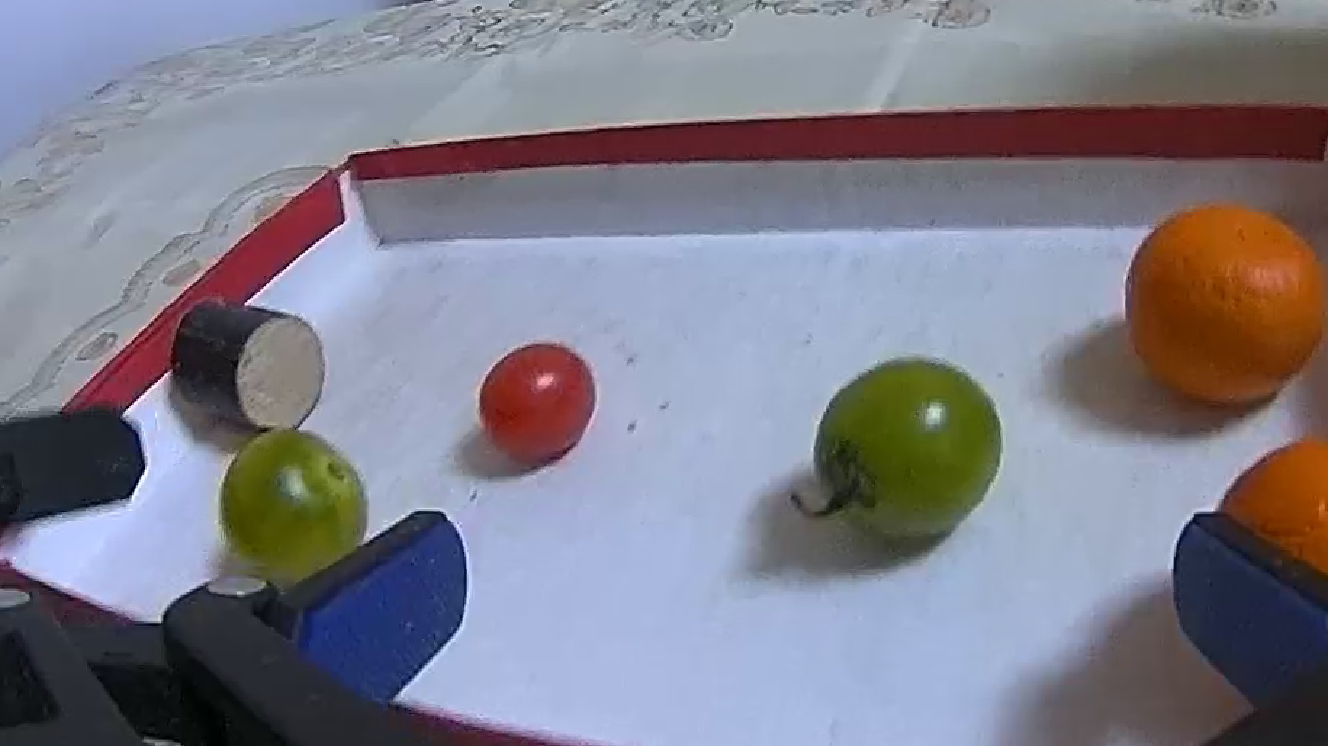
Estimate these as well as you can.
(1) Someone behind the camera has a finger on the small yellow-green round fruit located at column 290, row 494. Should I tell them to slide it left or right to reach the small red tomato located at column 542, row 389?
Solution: right
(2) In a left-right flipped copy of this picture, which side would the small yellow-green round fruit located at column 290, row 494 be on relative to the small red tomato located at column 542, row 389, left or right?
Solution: right
